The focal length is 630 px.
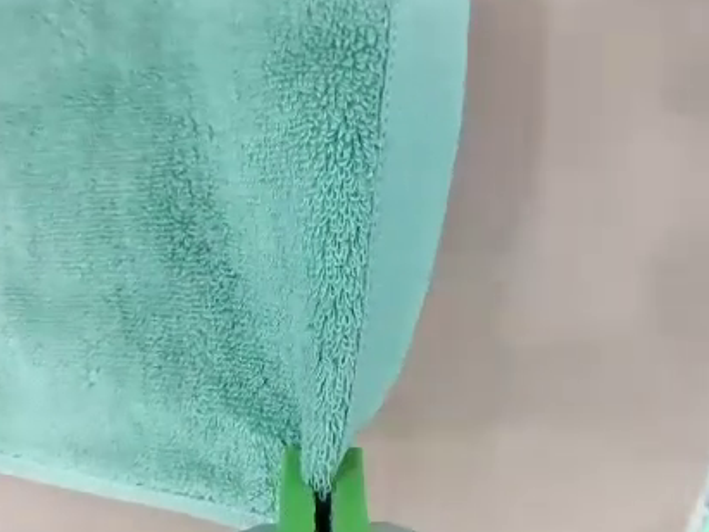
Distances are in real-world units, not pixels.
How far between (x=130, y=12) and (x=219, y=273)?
8.2 cm

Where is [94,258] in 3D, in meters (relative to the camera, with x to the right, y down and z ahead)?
(-0.079, -0.003, 0.179)

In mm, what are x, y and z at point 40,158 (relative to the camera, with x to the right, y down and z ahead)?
(-94, -34, 171)

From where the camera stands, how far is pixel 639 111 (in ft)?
0.635

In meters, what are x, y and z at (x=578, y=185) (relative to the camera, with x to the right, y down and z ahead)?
(0.074, -0.027, 0.198)

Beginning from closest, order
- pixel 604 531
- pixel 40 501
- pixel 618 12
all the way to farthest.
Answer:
pixel 618 12
pixel 40 501
pixel 604 531

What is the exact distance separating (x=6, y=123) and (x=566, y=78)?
17.6 centimetres

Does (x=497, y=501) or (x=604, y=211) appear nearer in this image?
(x=604, y=211)

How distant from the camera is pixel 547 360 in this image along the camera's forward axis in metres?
0.212

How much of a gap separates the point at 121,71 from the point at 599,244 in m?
0.162

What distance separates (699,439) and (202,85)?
0.230m

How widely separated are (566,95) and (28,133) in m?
0.168

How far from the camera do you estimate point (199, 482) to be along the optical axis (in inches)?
7.75

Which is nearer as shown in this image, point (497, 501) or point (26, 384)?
point (26, 384)

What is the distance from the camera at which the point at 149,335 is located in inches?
7.23

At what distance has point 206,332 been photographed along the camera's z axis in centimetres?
18.3

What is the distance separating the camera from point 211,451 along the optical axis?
193mm

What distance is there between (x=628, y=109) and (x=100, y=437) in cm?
20.9

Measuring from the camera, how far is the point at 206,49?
16.5 cm

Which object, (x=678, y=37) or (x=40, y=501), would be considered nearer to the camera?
(x=678, y=37)

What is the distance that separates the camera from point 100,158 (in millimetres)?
173

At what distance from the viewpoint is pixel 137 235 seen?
0.177 meters

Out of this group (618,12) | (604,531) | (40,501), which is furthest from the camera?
(604,531)
